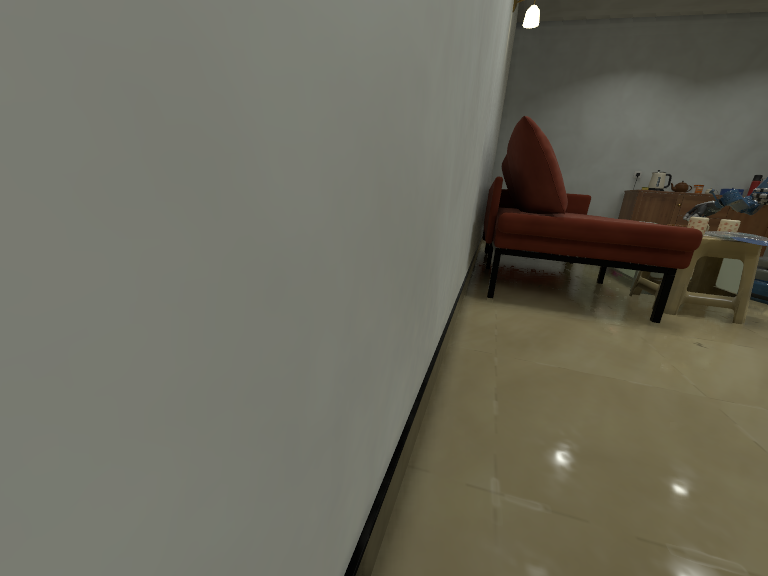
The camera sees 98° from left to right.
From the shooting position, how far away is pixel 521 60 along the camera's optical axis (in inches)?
169.83

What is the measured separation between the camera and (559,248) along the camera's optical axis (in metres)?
1.707

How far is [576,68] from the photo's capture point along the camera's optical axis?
13.710ft

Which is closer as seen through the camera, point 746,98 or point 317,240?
point 317,240

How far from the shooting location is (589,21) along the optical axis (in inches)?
158.88

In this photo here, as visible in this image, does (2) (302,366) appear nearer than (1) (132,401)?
No

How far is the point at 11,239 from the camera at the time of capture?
0.071 m

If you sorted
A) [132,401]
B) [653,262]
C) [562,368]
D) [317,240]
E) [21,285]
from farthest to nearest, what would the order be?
[653,262], [562,368], [317,240], [132,401], [21,285]

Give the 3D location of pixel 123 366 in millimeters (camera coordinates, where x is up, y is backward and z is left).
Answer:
(-23, -99, 77)

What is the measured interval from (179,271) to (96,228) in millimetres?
28

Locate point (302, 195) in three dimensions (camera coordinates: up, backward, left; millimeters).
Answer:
(48, -176, 43)

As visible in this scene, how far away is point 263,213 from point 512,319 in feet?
5.186

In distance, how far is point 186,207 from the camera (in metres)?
0.111

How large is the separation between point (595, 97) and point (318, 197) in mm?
5354

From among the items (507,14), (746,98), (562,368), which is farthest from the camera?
(746,98)

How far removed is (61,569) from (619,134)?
5.512 m

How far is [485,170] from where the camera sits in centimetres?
228.2

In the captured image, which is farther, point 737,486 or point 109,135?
point 737,486

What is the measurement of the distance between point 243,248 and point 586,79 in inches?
214.26

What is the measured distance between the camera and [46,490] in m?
0.085

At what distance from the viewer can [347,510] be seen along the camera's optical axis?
1.149ft

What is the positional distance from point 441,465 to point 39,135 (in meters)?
0.749

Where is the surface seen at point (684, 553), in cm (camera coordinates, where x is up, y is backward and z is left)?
(-42.9, -54.3, -48.6)
